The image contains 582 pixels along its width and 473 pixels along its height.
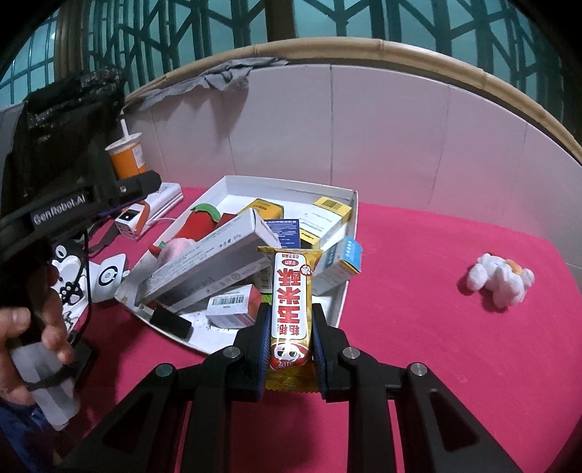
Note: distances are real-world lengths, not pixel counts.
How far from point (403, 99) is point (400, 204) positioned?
19.6cm

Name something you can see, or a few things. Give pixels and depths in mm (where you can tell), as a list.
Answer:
- yellow snack bar wrapper (291, 298): 106 mm
- red strawberry plush (198, 220): 301 mm
- small white plush toy (500, 282)
- long grey carton (207, 262): 178 mm
- white curved wall (400, 146): 310 mm
- white cardboard box (333, 304)

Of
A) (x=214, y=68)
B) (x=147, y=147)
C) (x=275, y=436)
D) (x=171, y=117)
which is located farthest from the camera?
(x=147, y=147)

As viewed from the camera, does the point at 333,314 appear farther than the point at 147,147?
No

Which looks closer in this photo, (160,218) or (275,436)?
(275,436)

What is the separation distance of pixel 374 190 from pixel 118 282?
0.455 metres

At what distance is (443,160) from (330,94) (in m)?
0.224

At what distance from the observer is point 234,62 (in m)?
0.280

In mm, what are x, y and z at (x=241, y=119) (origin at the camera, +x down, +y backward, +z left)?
(-242, -354, 85)

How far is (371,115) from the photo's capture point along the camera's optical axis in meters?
0.292

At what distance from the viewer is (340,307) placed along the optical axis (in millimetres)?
198

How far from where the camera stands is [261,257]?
185 mm

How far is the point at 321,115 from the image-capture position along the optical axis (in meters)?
0.318

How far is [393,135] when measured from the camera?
30.3 centimetres

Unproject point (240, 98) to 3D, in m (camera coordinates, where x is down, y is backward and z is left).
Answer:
(-0.273, -0.325, 0.083)

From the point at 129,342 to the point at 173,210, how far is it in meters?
0.287

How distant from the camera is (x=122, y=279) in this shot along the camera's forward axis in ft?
0.887

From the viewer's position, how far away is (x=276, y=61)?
0.282 metres
